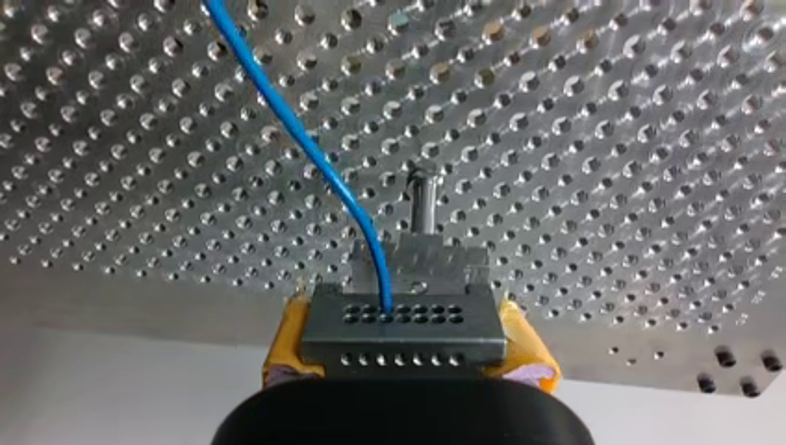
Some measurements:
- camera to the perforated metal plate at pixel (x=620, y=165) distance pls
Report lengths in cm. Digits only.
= 27.8
